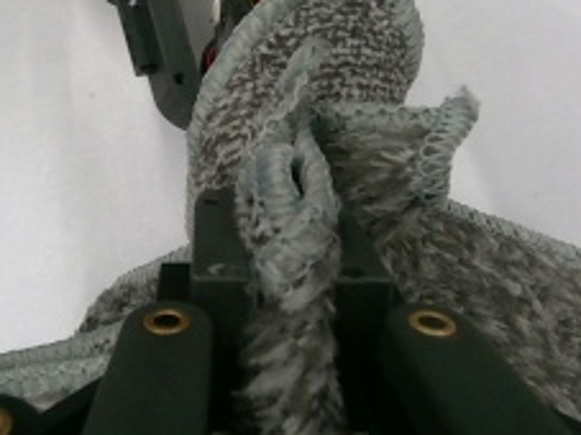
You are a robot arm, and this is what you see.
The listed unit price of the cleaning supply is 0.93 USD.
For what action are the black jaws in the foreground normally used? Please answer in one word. Gripping
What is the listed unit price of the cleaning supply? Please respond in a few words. 0.93 USD
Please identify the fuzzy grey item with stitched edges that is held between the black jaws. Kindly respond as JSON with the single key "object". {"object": "cloth"}
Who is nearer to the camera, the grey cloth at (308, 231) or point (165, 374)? Closer: point (165, 374)
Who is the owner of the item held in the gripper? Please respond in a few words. The photo cannot reveal this.
